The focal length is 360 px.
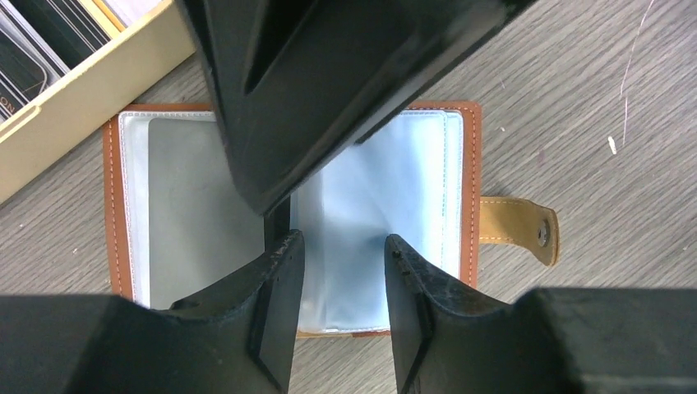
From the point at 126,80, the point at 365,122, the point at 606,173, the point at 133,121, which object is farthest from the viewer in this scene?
the point at 606,173

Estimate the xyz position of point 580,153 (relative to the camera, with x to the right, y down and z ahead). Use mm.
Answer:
(108, -21, 164)

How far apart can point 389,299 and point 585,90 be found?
0.132 metres

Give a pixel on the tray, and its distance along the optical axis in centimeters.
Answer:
(90, 102), 12.0 centimeters

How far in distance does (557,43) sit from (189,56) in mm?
160

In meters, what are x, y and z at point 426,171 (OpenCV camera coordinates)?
(0.034, -0.012, 0.154)

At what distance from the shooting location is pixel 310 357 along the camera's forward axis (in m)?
0.164

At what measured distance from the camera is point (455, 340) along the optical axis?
0.173ft

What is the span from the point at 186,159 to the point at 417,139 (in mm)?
98

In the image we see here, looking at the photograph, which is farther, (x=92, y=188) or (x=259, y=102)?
(x=92, y=188)

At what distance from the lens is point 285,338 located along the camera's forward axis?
106 mm

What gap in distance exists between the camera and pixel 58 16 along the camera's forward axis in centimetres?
12.3

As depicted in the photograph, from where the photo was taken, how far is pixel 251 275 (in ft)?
0.318

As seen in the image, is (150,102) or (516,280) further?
(516,280)

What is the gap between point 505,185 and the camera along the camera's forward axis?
163 millimetres

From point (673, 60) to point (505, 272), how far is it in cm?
12.5

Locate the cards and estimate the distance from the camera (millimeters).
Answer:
[48, 36], 120 millimeters

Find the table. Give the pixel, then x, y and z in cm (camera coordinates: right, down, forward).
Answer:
(576, 98), at (10.4, -4.6, 16.1)

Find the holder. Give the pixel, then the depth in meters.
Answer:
[403,180], 0.153 meters

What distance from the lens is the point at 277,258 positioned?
0.110 metres

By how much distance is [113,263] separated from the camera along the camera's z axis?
0.497ft
